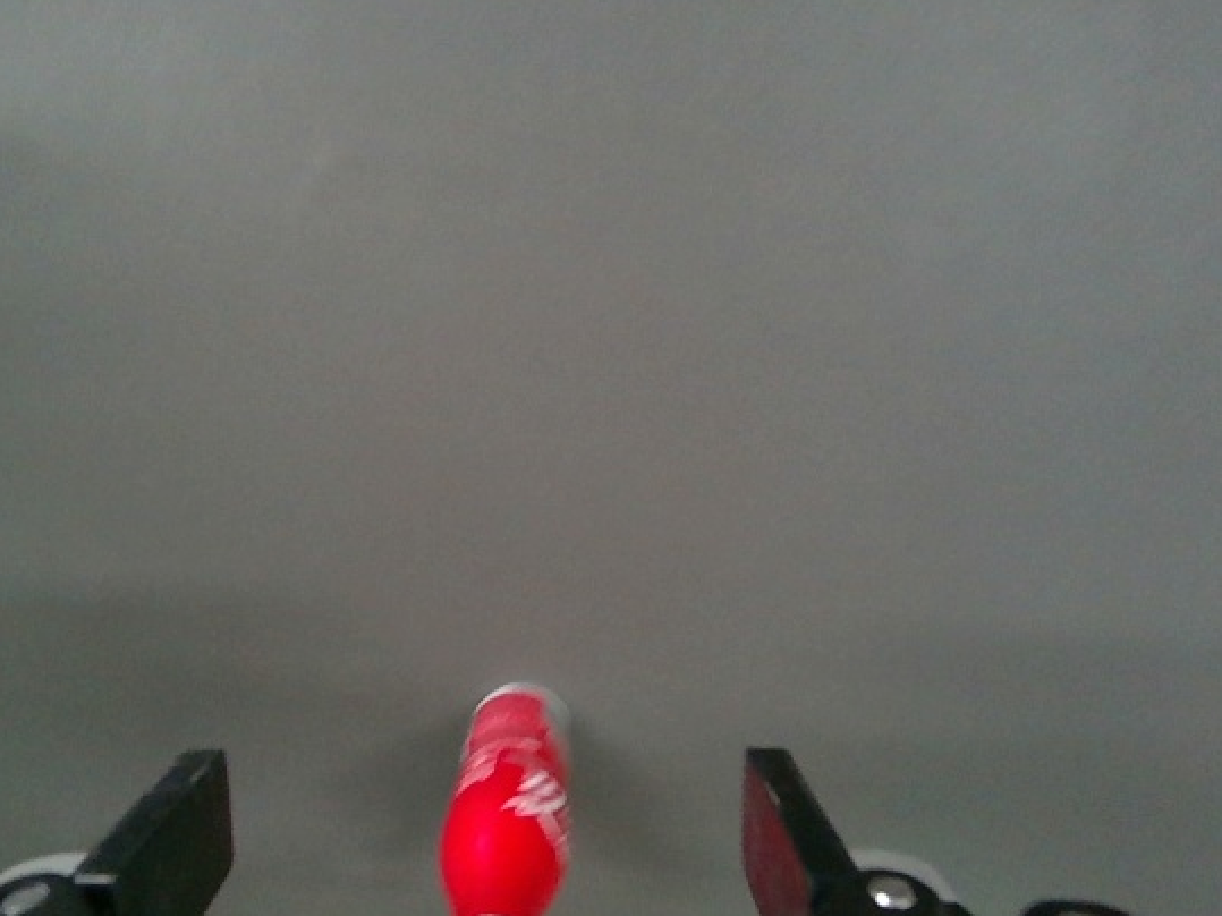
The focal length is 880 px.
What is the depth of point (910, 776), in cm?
44.8
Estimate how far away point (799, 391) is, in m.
0.416
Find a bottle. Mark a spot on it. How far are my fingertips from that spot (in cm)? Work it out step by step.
Where the fingertips would meet: at (477, 766), depth ≈ 15.5 cm
Bottle: at (504, 837), depth ≈ 31.9 cm
Ahead = object depth − fingertip depth = 31.9 − 15.5 = 16.4 cm
Right of the fingertips ≈ 0.0 cm
Down from the fingertips ≈ 8.3 cm
Straight-line distance = √(ahead² + right² + down²) = √(16.4² + 0.0² + 8.3²) = 18.4 cm
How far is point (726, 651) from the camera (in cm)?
43.9
